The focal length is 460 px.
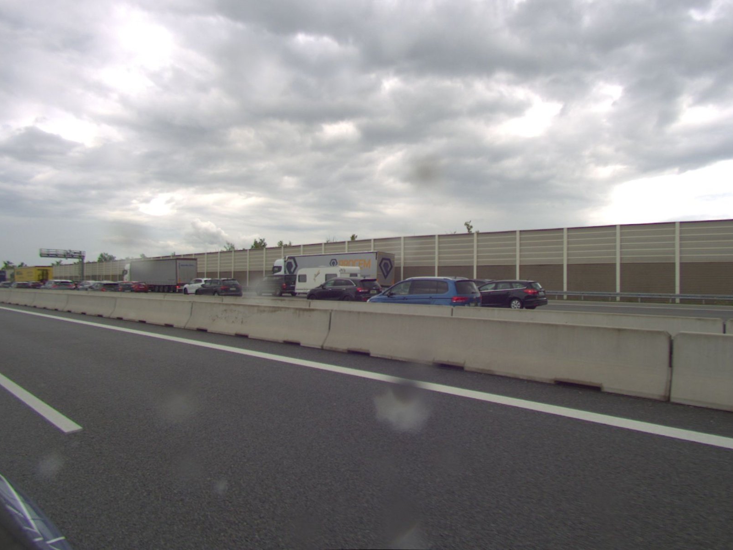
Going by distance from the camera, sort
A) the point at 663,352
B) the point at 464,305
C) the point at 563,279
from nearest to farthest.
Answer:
the point at 663,352 < the point at 464,305 < the point at 563,279

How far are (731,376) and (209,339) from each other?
10606 mm

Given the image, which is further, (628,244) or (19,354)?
(628,244)

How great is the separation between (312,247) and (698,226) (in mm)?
39227

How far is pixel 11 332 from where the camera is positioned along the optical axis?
45.5ft

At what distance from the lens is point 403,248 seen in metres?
47.3

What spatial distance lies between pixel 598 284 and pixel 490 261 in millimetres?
9350

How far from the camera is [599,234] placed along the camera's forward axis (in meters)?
37.0

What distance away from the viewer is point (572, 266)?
37865mm

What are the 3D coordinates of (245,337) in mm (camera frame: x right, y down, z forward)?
(-2950, 1478, 11250)

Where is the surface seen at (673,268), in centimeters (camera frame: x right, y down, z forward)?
(2328, -49, 3392)

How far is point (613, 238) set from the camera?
36.4 meters

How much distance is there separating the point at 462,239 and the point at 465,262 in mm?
2142

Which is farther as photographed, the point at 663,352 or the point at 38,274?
the point at 38,274

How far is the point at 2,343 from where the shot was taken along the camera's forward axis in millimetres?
11171

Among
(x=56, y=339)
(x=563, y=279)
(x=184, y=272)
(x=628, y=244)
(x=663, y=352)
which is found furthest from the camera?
(x=184, y=272)

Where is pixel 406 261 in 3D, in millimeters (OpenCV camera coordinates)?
(4134, -1325, 47115)

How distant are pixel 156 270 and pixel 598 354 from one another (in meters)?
59.0

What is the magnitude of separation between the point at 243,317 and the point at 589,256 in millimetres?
33708

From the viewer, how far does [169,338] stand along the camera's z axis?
37.9 ft

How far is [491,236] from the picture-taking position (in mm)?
42050

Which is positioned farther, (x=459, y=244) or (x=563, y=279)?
(x=459, y=244)

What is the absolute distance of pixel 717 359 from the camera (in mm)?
4998
